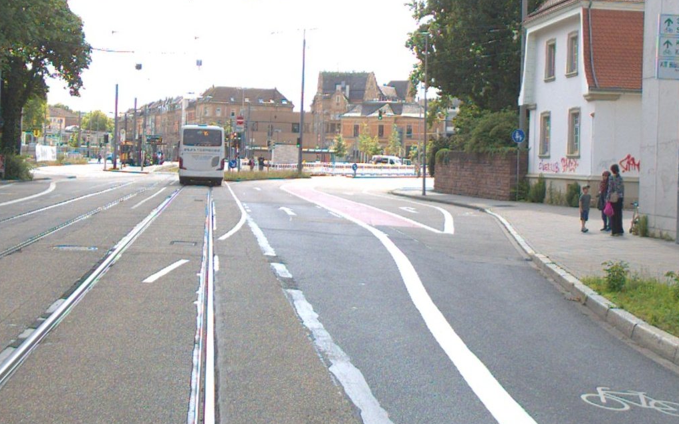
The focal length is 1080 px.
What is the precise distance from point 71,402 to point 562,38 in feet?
139

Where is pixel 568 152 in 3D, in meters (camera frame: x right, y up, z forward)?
(9.53, 2.38, 45.39)

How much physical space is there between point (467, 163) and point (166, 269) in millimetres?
46098

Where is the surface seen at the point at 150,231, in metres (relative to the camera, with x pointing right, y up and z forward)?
(-3.76, -0.37, 21.35)

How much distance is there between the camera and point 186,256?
16262 millimetres

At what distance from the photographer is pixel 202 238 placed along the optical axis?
2004cm

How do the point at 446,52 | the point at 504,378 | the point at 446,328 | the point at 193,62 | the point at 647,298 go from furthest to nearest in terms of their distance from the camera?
the point at 446,52 > the point at 193,62 > the point at 647,298 > the point at 446,328 > the point at 504,378

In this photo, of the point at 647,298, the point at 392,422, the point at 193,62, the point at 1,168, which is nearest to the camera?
the point at 392,422

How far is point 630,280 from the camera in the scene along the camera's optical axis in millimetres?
15283

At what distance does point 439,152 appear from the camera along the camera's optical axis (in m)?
66.3

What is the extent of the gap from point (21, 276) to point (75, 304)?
217cm

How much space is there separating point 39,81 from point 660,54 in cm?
4957

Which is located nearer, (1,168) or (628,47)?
(628,47)

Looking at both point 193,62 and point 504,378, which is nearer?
point 504,378

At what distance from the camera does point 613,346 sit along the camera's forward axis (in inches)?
424

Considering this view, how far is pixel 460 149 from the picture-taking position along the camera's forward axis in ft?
200

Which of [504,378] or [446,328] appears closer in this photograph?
[504,378]

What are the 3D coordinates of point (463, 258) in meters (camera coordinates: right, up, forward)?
(2.30, -0.82, 20.26)

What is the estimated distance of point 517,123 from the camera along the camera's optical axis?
184ft

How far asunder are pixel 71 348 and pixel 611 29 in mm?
37444

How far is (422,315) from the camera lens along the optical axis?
12.0m

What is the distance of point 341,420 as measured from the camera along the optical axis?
6.58 metres

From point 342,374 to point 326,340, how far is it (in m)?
1.38
